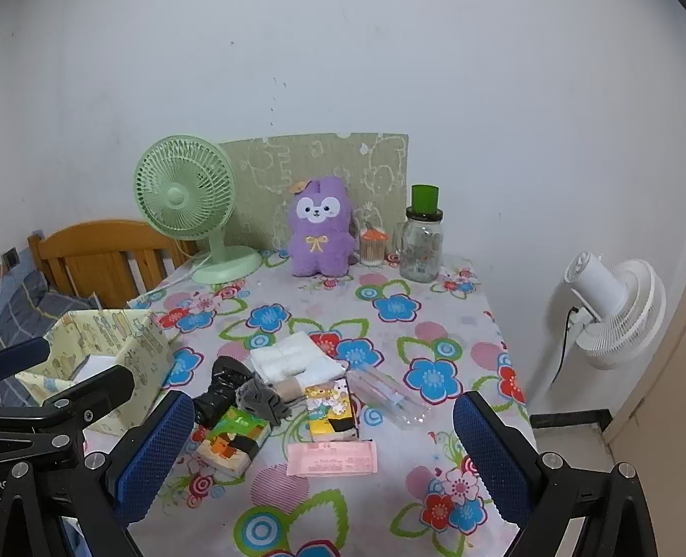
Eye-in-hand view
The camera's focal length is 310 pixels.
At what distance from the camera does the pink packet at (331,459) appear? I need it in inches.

Approximately 10.7 inches.

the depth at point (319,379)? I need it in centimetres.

It's roughly 36.3 centimetres from the lens.

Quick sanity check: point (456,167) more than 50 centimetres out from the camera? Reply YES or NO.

YES

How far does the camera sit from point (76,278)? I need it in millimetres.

Maybe 896 millimetres.

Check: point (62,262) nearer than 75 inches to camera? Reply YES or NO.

YES

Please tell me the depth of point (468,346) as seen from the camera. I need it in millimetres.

433 millimetres, roughly.

